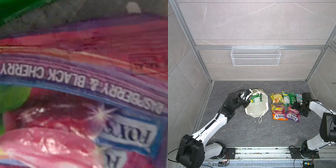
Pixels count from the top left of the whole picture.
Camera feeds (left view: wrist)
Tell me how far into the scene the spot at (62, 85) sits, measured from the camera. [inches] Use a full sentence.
From the lens, the spot at (62, 85) is about 3.6 in away.
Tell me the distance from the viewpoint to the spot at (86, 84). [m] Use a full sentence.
The distance from the camera to the spot at (86, 84) is 0.092 m.
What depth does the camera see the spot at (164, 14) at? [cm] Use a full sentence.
The depth of the spot at (164, 14) is 10.3 cm.
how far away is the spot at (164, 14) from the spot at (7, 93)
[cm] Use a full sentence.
A straight line from the spot at (7, 93) to the spot at (164, 14) would be 8.7 cm long.
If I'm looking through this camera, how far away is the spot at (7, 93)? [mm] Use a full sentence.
The estimated depth of the spot at (7, 93) from the camera is 96 mm.
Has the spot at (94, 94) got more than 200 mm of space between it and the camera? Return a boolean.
false
